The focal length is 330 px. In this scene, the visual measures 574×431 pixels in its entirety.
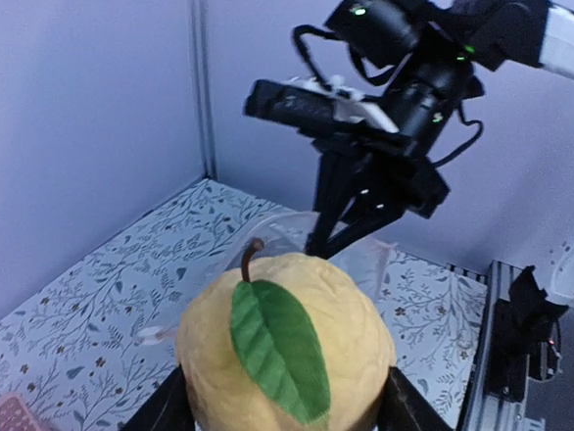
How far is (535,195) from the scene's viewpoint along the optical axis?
502 millimetres

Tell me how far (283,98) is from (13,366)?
56.7 centimetres

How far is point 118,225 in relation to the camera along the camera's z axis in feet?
2.206

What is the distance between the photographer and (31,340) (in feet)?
1.372

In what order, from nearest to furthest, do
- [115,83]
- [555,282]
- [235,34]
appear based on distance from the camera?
1. [555,282]
2. [115,83]
3. [235,34]

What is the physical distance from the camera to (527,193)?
1.673 ft

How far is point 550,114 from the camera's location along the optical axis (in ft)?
1.390

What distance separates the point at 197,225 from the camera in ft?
2.245

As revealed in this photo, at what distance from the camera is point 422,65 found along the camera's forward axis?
22.4cm

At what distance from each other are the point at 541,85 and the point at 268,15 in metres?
0.524

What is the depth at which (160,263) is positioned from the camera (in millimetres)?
587

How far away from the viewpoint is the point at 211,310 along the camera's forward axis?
0.088 meters

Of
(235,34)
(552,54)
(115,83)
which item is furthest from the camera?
(235,34)

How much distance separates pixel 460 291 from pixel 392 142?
18.07 inches

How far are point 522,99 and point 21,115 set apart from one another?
32.60 inches

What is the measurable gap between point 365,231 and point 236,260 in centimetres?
39.4

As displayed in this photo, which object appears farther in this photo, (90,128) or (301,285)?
(90,128)

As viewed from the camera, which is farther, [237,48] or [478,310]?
[237,48]

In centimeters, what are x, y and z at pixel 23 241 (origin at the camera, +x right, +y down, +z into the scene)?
(-47.7, 4.7, 47.3)

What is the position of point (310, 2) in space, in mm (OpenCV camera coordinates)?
(44, -399, 539)

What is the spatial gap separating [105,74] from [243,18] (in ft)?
1.008

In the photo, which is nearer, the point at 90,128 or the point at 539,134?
the point at 539,134

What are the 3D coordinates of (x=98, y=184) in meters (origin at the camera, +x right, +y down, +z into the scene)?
(-0.378, -0.062, 0.596)
